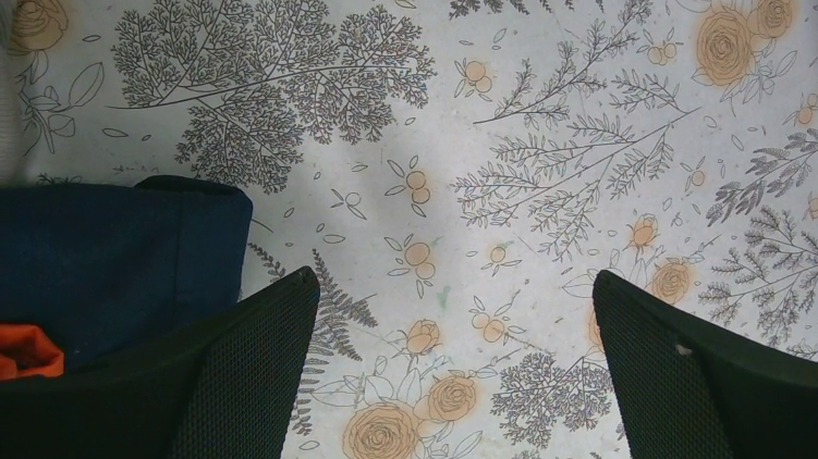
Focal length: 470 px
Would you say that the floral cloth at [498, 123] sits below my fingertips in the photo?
no
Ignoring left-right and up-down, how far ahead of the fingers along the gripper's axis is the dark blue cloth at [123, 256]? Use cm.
2.1cm
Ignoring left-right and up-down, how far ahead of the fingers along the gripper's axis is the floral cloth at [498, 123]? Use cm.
10.8cm
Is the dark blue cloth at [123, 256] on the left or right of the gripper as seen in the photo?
left
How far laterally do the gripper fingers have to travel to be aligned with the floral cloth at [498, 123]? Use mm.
right by 19mm
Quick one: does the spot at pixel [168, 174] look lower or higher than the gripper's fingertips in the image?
higher
